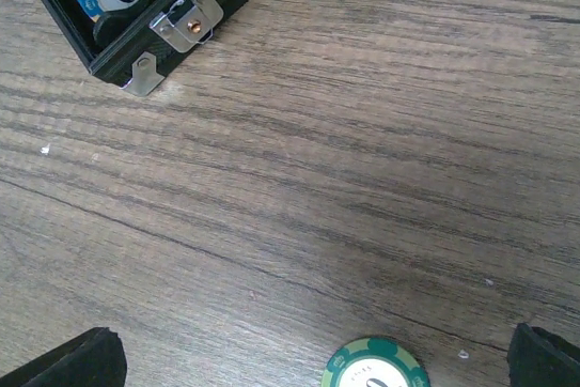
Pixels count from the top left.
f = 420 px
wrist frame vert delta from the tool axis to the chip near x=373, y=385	Down by 2.1 inches.
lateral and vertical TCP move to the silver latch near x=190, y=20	Left by 2.0 inches / up by 2.6 inches.
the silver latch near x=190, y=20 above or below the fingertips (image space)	Above.
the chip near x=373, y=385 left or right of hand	Right.
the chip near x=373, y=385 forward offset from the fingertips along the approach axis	1.5 inches.
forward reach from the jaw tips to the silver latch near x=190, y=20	4.4 inches.
